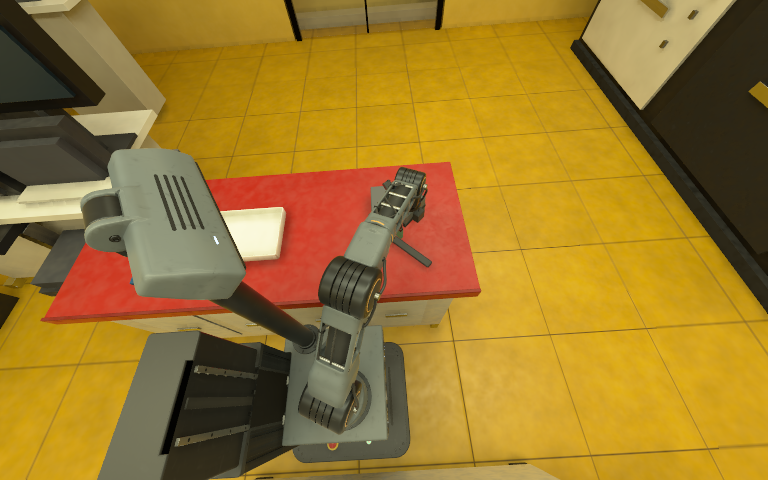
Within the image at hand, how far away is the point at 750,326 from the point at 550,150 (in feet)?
5.187

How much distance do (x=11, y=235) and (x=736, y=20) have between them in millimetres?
4025

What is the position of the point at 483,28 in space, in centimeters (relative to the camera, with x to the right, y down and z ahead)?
(119.9, -254.9, 330.1)

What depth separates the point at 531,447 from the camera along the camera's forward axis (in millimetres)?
1321

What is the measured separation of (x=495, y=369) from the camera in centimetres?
149.4

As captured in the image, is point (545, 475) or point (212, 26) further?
point (212, 26)

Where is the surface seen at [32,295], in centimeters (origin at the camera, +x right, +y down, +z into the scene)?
(-237.0, 37.4, 184.7)

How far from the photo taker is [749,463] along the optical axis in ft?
4.116

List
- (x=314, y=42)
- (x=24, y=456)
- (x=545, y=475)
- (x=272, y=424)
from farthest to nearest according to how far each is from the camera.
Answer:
(x=314, y=42) → (x=24, y=456) → (x=545, y=475) → (x=272, y=424)

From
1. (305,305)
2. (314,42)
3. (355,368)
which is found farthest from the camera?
(314,42)

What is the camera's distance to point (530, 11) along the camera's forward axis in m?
3.239

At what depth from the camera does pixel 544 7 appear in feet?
10.538

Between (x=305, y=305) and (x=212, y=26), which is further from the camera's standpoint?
(x=212, y=26)

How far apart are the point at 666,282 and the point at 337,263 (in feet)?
7.173

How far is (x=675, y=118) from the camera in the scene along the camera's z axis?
6.564 ft

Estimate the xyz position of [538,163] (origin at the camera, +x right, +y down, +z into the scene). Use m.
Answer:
(1.244, -0.616, 2.206)

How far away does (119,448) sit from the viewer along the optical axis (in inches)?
15.47

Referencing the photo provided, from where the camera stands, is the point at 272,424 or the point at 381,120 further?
the point at 381,120

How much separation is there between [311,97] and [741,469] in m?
3.766

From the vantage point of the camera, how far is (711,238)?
181.2 centimetres

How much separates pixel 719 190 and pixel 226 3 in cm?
469.8

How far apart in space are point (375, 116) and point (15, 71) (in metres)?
2.116

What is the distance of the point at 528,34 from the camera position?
3184mm
